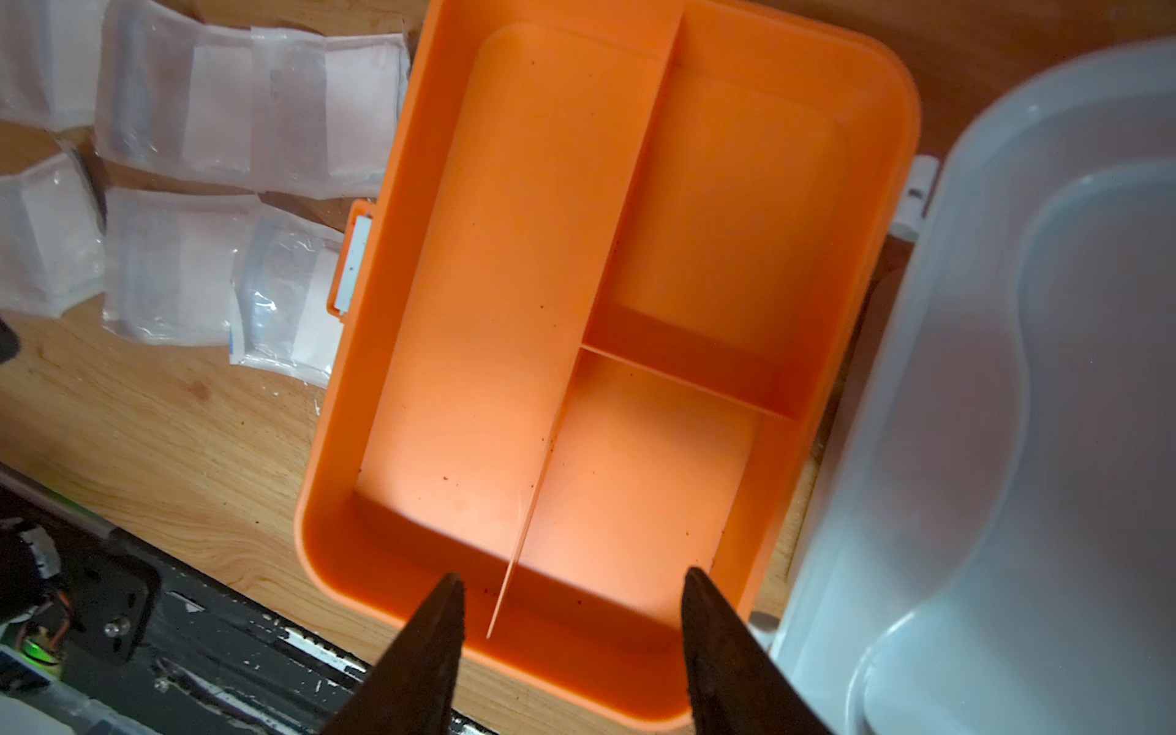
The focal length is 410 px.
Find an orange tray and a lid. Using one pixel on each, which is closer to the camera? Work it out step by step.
Orange tray: pixel (651, 162), depth: about 15.2 cm
Lid: pixel (982, 608), depth: about 11.4 cm
Compare the depths: 11.4 < 15.2
Closer: lid
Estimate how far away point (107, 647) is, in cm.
29.9
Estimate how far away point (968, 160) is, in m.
0.123
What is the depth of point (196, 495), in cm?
29.6
